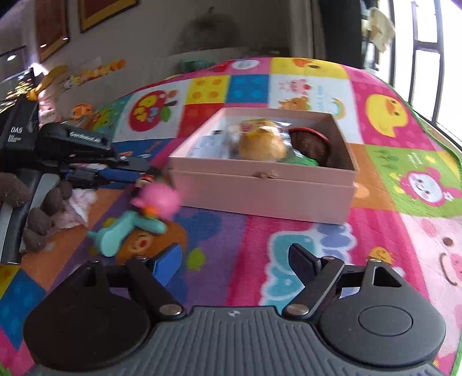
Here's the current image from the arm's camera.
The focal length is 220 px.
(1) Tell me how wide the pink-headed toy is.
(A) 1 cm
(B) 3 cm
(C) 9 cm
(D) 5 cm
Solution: D
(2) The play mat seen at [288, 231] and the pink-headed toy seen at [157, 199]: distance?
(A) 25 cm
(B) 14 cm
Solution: B
